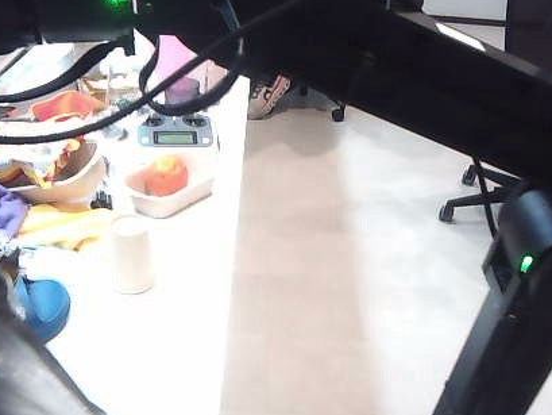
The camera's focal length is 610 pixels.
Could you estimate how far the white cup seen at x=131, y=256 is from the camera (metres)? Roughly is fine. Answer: The white cup seen at x=131, y=256 is at a depth of 0.8 m.
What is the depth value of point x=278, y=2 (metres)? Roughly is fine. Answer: The picture puts point x=278, y=2 at a depth of 0.3 m.
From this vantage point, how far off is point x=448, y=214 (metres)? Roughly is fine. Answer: Point x=448, y=214 sits 2.6 m from the camera.
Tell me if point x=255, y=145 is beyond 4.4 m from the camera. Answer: No
